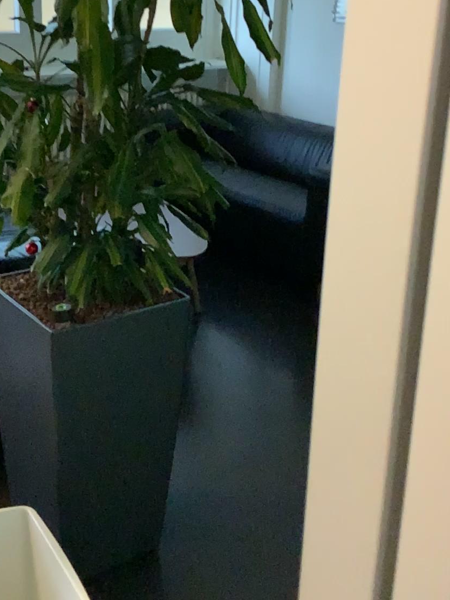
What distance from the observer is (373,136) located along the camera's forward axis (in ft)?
1.20

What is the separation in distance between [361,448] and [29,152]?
1.64 meters

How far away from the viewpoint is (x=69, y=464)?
6.96 feet

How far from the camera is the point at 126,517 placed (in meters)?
2.32

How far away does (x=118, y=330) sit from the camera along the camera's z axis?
6.68 feet

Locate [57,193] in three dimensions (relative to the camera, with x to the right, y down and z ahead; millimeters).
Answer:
(-400, -254, 2019)

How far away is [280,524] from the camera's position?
2495 mm

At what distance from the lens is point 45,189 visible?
201 cm

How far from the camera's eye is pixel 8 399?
2.26 metres

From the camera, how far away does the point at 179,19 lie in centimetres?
179

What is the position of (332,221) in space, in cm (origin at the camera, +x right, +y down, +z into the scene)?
(5, -4, 39)

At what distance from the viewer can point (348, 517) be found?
422 millimetres

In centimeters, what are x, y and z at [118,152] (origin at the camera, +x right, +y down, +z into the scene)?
(-24, -33, 192)

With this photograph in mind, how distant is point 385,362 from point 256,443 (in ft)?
8.35
